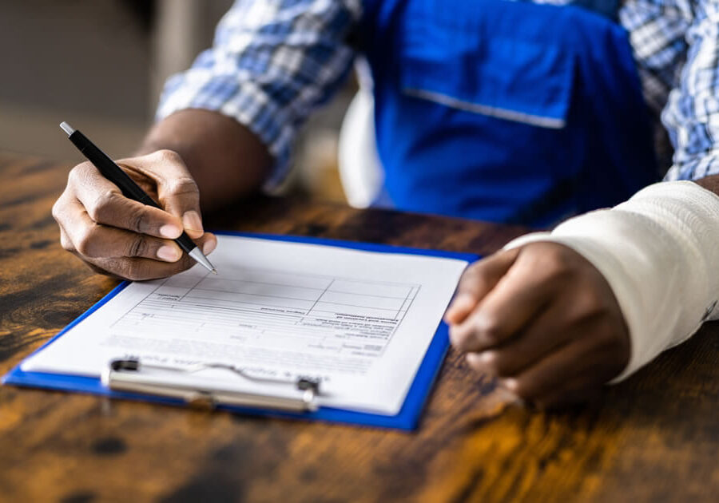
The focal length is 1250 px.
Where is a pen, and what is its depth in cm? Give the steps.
Position in the image: (129, 186)
Edges: (61, 124), (216, 272)
Size in the image = sqrt((216 - 61)**2 + (272 - 124)**2) = 214 px
Real size ~ 14.0 cm
Distance from the camera = focal length * real size / size in the image = 1250 * 14.0 / 214 = 81.8 cm
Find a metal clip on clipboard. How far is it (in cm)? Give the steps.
Position in the image: (204, 393)
Edges: (102, 375), (315, 399)
Size in the image = sqrt((315 - 102)**2 + (399 - 375)**2) = 214 px
Real size ~ 11.3 cm
Distance from the camera = focal length * real size / size in the image = 1250 * 11.3 / 214 = 66.0 cm
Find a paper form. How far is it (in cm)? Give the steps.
Position in the image: (277, 318)
Edges: (21, 366), (443, 309)
Size in the image = sqrt((443 - 21)**2 + (366 - 309)**2) = 426 px
Real size ~ 25.5 cm
Distance from the camera = focal length * real size / size in the image = 1250 * 25.5 / 426 = 74.8 cm
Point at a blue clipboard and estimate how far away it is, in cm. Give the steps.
Position in the image: (322, 413)
Edges: (2, 378), (446, 346)
Size in the image = sqrt((446 - 2)**2 + (378 - 346)**2) = 445 px
Real size ~ 24.1 cm
Distance from the camera = focal length * real size / size in the image = 1250 * 24.1 / 445 = 67.7 cm
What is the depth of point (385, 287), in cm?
80.7
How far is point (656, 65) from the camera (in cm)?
108.5
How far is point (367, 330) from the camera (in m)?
0.74
